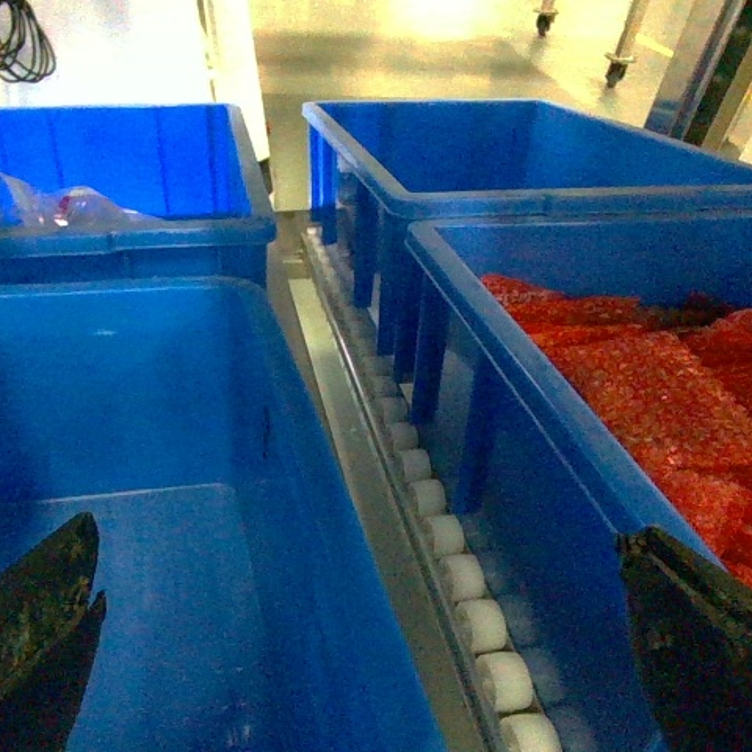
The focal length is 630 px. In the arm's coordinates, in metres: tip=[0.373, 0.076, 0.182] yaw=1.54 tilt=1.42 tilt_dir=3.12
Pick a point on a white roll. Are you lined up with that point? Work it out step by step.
White roll: pixel (505, 680)
Where the gripper would land if lowered vertically: (339, 748)
Error right in the image: about 0.101 m
Error up in the image: about 0.107 m
Image right, in the arm's axes = (cos(yaw), sin(yaw)) = (cos(1.54), sin(1.54)) = (0.031, 1.000)
Image up, in the arm's axes = (-sin(yaw), cos(yaw)) = (-1.000, 0.031)
Move = error right * image right + error up * image up = 0.101 * (0.031, 1.000) + 0.107 * (-1.000, 0.031) = (-0.104, 0.104) m
Target = tip + move = (0.373, 0.076) + (-0.104, 0.104) = (0.269, 0.180) m
Distance to move = sqrt((-0.104)^2 + 0.104^2) = 0.147 m
Lined up (within 0.02 m)? 0.147 >= 0.02, so no
